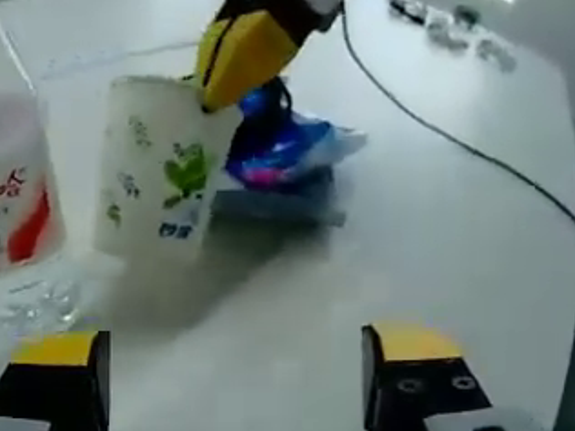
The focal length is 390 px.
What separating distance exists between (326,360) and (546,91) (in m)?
1.01

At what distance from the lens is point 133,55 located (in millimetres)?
448

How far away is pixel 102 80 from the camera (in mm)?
379

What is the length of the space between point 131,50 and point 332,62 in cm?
29.7

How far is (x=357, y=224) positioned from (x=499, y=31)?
2330 millimetres

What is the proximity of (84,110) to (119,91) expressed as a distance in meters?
0.21

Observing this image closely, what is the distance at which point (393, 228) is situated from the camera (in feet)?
0.94

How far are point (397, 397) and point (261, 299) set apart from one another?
140 millimetres

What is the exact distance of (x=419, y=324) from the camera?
0.734 ft

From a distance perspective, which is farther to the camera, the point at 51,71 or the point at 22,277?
the point at 51,71

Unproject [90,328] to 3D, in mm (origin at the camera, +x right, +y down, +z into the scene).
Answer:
(-99, 61, 175)

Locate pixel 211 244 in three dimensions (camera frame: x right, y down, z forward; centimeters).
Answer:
(-4.7, 1.9, 23.9)

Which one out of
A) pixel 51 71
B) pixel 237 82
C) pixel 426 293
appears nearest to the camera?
pixel 237 82

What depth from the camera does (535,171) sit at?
42.4 cm

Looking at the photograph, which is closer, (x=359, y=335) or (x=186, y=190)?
(x=186, y=190)

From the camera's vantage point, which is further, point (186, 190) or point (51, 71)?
point (51, 71)

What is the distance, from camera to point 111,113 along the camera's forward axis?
0.16 m

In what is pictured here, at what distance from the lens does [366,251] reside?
0.860 ft

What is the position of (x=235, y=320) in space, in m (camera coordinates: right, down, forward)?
(-0.026, 0.057, 0.202)

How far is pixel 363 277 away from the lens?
0.24m

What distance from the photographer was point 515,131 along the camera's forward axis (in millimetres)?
514

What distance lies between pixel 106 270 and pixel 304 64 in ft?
1.39

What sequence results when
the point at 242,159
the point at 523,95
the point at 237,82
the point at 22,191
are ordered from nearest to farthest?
the point at 22,191 < the point at 237,82 < the point at 242,159 < the point at 523,95
